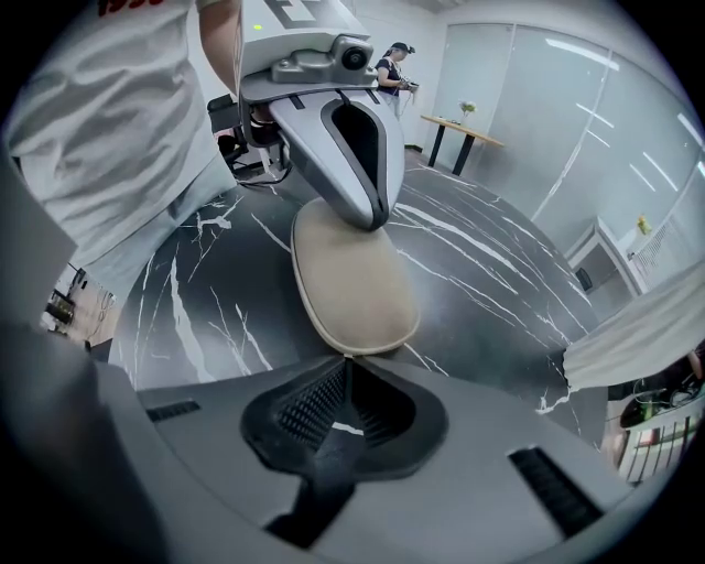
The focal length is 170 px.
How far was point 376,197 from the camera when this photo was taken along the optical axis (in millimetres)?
96

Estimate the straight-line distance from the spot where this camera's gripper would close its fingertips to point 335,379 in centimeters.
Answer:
1.8

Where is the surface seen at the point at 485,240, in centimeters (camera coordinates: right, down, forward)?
(19.4, -5.3, 20.4)

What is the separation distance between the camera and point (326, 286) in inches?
4.53

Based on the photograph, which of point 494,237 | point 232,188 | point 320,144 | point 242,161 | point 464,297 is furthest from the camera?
point 242,161

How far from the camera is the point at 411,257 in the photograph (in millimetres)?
180

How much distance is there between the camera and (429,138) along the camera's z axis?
6.975 feet

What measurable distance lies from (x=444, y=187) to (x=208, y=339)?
0.439m

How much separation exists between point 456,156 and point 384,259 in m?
2.875

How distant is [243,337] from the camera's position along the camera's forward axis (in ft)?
0.413

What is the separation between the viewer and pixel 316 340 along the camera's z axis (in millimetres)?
129

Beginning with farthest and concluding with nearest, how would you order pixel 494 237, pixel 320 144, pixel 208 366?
pixel 494 237, pixel 208 366, pixel 320 144

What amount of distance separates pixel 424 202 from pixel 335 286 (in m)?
0.231

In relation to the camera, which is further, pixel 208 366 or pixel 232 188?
pixel 232 188

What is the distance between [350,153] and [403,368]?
0.132 meters

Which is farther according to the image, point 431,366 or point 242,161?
point 242,161

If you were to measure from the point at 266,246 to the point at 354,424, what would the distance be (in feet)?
0.655

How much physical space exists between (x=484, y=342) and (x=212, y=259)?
318 millimetres

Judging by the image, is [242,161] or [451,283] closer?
[451,283]

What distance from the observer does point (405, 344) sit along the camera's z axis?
127mm

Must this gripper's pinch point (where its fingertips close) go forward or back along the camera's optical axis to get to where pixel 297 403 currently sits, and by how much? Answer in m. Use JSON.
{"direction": "back", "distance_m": 0.048}

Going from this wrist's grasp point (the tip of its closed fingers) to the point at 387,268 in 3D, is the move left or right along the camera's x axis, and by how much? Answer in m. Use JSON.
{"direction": "right", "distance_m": 0.032}

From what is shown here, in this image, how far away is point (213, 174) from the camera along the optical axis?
0.248m

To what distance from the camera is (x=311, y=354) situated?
0.122m

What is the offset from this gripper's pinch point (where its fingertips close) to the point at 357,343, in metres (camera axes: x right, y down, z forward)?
(0.010, -0.007, 0.003)

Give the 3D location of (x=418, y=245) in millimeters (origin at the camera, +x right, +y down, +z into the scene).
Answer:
(79, -39, 192)

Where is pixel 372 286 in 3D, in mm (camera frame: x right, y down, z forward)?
(14, 7, 114)
